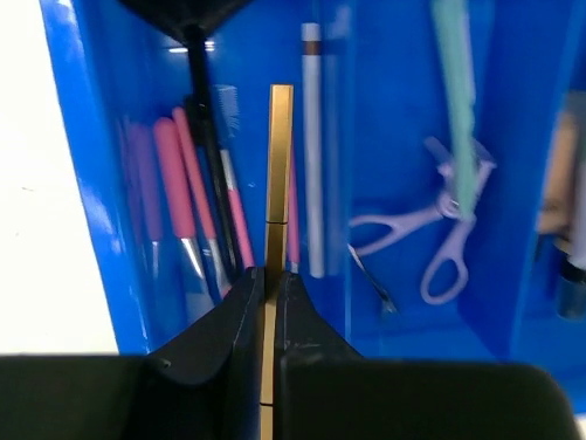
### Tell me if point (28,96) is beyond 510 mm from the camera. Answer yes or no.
No

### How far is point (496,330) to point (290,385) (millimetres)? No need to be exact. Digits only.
232

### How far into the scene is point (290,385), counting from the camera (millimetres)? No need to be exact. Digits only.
33

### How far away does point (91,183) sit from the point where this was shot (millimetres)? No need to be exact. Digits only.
145

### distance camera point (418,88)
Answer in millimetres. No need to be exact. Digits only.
222

